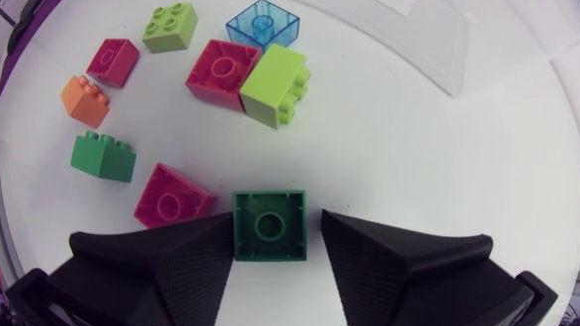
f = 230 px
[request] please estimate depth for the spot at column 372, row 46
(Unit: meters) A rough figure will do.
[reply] 0.14m
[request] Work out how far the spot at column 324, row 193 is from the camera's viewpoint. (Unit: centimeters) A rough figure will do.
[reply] 12cm
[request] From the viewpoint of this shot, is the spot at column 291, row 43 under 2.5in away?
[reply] no
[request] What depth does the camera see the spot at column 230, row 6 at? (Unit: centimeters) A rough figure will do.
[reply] 14cm
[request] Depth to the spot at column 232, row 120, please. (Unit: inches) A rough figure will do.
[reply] 5in
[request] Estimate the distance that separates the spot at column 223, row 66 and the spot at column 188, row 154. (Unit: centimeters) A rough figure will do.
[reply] 5cm
